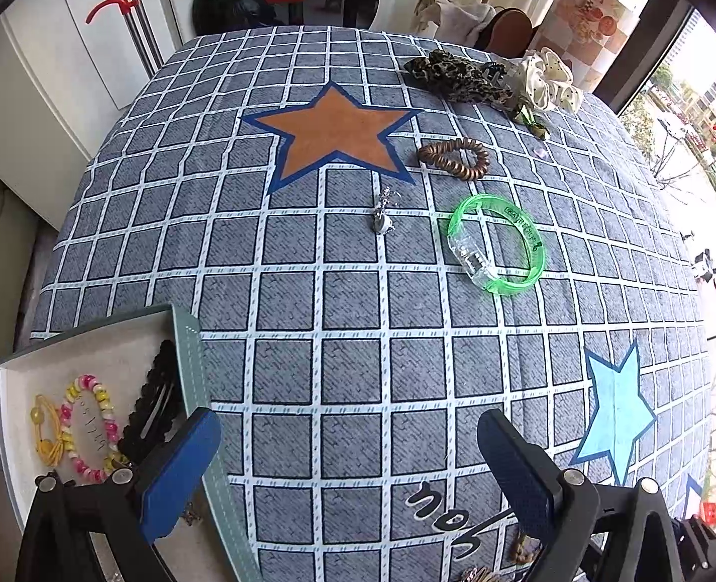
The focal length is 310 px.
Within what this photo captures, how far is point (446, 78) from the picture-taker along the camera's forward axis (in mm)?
252

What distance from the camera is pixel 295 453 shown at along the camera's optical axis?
15.4 cm

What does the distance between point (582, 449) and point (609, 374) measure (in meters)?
0.07

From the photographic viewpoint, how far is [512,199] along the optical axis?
0.757 feet

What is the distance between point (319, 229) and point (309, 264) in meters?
0.03

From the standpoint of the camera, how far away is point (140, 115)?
0.25 meters

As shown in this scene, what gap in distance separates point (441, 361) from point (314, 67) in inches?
12.97

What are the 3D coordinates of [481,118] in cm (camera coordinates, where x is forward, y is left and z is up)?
(27.3, -13.0, 18.5)

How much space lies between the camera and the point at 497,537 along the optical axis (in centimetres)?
13.9

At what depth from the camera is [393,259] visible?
201mm

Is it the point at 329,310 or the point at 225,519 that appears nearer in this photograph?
the point at 225,519

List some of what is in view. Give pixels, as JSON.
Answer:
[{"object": "green bangle", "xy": [496, 244]}]

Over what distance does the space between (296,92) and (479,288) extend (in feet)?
0.83

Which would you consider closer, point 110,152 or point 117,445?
point 117,445

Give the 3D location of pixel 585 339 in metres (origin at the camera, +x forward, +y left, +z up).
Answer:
(0.194, -0.179, -0.033)

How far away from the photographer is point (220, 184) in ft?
0.70

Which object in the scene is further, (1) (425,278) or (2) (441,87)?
(2) (441,87)

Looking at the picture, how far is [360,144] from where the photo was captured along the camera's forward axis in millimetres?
237
